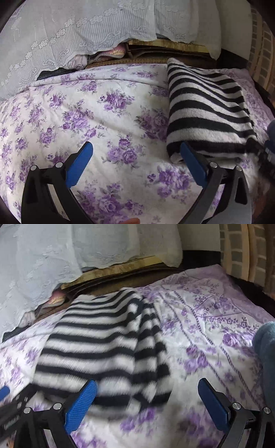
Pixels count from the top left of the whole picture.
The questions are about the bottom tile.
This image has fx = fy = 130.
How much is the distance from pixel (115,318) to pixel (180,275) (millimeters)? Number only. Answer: 251
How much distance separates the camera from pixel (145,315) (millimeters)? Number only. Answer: 169
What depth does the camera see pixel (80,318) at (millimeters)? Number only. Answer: 201
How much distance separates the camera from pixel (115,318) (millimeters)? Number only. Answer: 192
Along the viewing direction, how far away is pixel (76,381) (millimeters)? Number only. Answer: 111
